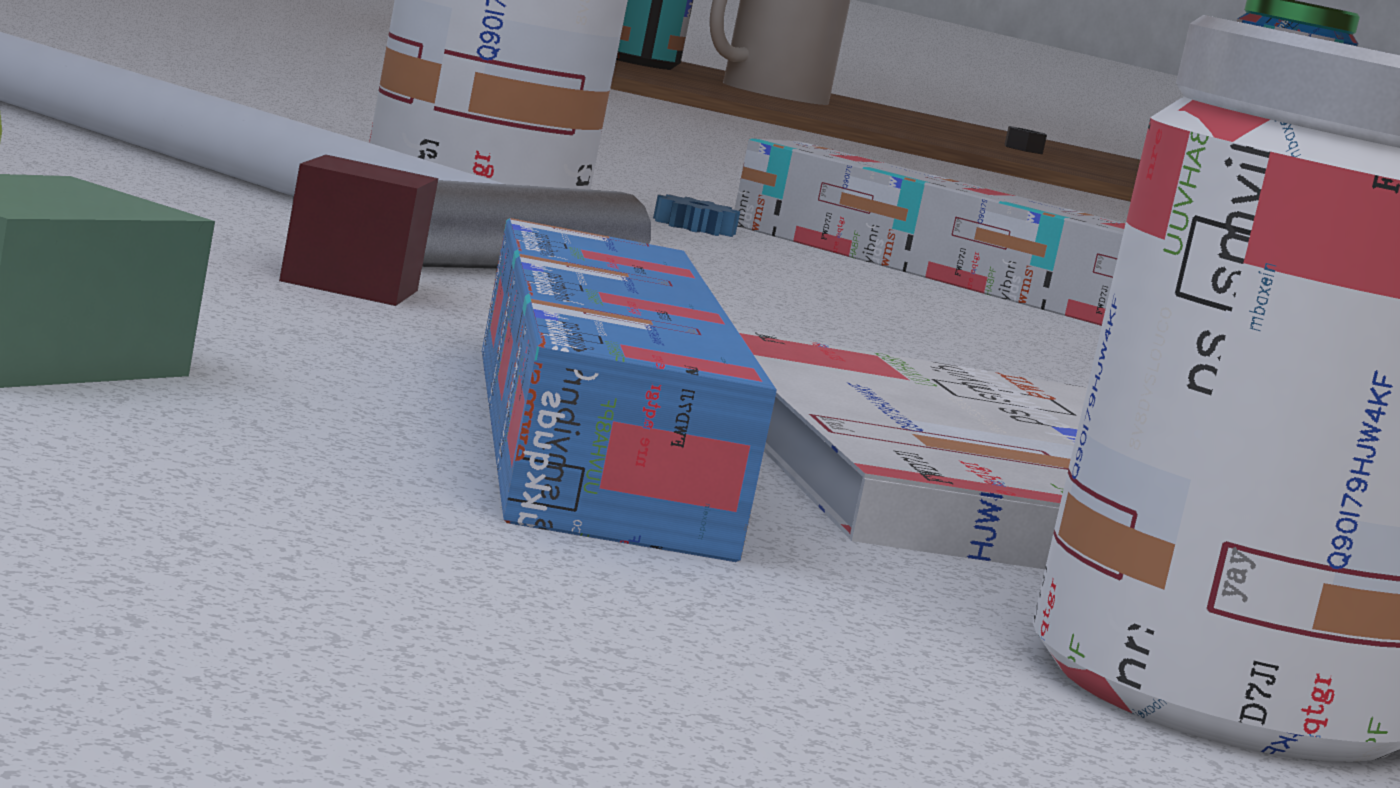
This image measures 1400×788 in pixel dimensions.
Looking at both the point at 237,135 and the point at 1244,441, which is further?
the point at 237,135

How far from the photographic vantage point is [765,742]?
41.2 centimetres

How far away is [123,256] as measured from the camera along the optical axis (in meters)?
0.562

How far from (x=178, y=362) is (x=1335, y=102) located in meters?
0.267

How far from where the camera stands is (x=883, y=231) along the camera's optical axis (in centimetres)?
105.4

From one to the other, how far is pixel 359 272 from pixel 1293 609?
0.349 meters

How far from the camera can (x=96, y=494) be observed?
1.560 feet

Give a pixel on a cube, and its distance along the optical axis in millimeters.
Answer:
[358,229], 731 millimeters

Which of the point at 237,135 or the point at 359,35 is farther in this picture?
the point at 359,35

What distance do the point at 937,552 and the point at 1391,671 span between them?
128mm

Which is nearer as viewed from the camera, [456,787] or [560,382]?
[456,787]

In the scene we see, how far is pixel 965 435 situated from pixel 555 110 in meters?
0.342

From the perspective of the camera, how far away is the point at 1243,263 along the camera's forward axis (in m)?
0.450

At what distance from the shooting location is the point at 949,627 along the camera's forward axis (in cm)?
50.6

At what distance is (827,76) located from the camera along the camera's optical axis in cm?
183.4

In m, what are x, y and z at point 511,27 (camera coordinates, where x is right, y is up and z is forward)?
(-0.066, 0.128, 0.919)

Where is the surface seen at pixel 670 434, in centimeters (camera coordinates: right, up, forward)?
(-0.6, -0.8, 51.5)

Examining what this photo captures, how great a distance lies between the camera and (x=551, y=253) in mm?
633
